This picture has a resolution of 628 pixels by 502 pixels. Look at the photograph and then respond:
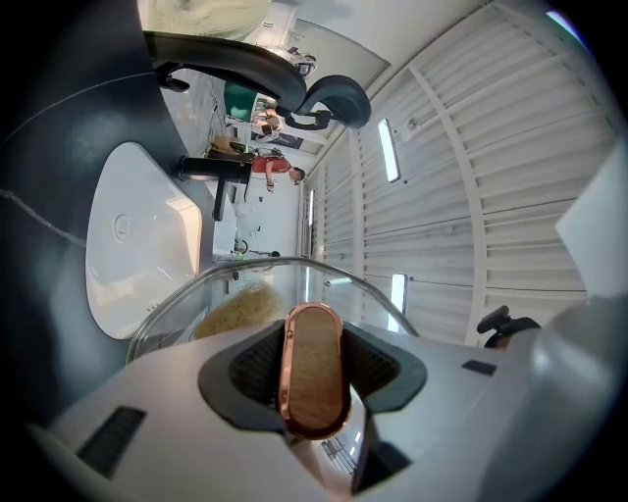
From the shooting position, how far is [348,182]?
3183 mm

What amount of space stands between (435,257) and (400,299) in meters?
0.65

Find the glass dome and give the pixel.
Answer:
(177, 303)

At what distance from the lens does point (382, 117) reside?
2.19m

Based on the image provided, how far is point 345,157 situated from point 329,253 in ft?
8.16

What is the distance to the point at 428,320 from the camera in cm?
142.4

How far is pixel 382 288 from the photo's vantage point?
2184mm

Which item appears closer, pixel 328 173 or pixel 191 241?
pixel 191 241

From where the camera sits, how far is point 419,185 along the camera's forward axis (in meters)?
1.66

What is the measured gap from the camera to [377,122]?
2318 mm

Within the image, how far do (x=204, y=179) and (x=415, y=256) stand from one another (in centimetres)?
215.1

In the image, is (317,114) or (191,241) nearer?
(317,114)

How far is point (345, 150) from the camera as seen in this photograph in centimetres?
329.6

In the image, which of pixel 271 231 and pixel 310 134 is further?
pixel 271 231

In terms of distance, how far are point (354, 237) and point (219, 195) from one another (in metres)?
2.65

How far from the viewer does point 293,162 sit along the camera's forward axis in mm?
4372

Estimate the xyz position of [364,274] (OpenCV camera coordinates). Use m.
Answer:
(0.920, 0.496, 2.587)

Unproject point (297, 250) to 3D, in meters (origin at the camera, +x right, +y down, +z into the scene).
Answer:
(-0.514, 0.113, 4.622)
